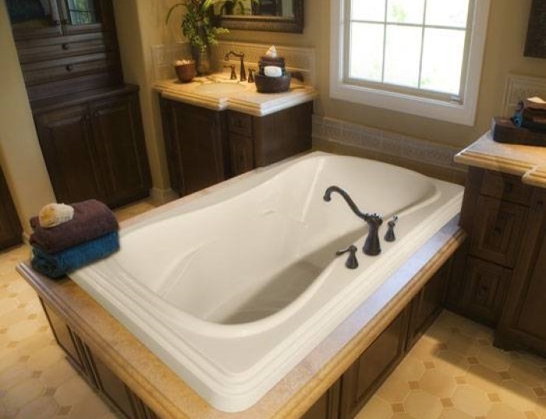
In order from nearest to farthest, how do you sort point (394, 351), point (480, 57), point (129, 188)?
1. point (394, 351)
2. point (480, 57)
3. point (129, 188)

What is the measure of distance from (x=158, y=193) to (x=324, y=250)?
5.24 ft

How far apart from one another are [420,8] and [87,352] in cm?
219

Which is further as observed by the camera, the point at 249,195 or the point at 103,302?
the point at 249,195

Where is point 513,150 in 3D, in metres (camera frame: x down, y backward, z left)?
(-0.24, -1.85, -0.96)

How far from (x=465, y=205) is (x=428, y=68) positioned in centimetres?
86

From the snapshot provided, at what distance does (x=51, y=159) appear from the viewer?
2.91m

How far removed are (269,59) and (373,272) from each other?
164 cm

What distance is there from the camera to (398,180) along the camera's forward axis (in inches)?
94.3

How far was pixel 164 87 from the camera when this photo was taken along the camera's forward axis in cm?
305

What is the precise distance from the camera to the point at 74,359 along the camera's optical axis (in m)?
1.94

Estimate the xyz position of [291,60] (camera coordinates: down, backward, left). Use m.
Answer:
(-0.94, -2.91, -0.12)

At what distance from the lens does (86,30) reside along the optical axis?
9.71 feet

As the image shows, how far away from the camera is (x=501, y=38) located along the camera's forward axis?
6.86 ft

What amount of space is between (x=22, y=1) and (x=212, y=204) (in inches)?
67.3

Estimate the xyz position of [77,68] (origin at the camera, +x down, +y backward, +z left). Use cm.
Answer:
(-91, -301, 127)

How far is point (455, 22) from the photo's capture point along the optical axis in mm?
2246

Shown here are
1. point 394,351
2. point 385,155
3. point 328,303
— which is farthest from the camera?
point 385,155

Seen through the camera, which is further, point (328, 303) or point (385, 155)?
point (385, 155)

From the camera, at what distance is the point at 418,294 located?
6.01 feet

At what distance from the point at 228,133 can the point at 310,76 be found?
2.04ft

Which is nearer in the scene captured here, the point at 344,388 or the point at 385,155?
the point at 344,388

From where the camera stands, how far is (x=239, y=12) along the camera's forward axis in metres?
3.05
